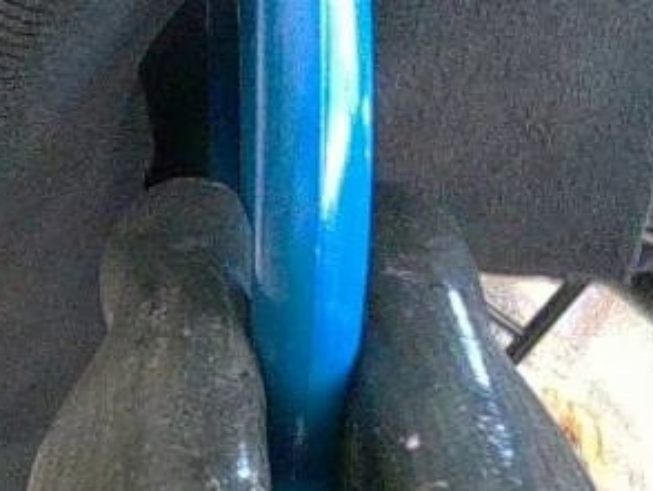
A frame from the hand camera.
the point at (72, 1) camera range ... 9.3cm
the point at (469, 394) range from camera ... 6.4cm
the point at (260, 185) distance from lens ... 6.9cm
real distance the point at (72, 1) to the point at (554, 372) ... 112.7cm
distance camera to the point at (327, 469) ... 7.0cm
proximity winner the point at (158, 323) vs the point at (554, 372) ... the point at (158, 323)
